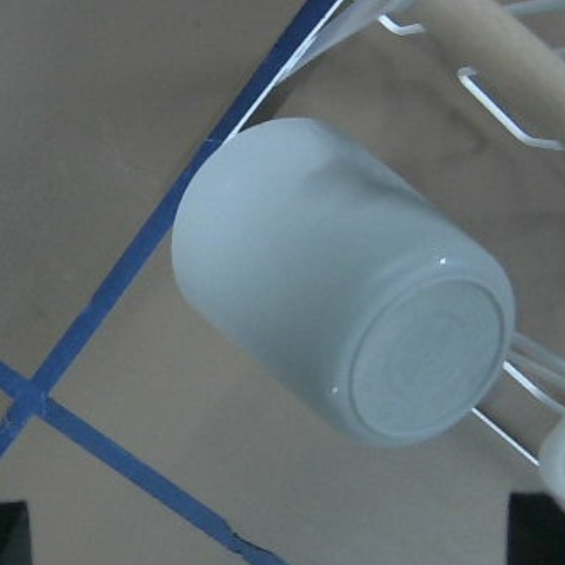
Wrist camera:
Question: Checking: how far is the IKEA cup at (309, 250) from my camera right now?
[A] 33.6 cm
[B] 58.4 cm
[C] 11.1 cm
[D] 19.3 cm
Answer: [D]

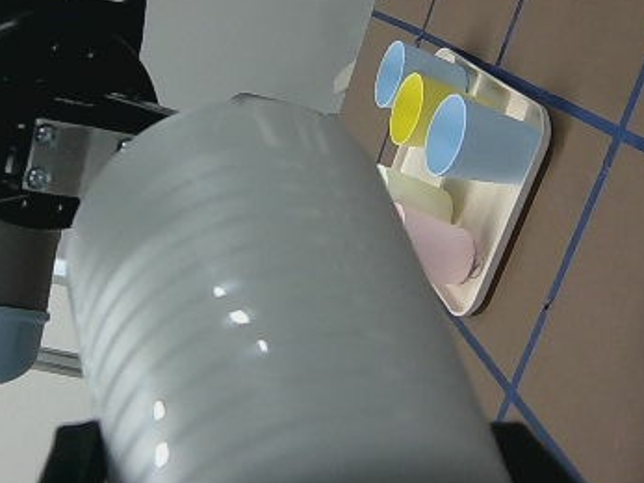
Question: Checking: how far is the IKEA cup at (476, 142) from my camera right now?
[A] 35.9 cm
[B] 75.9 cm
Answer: [B]

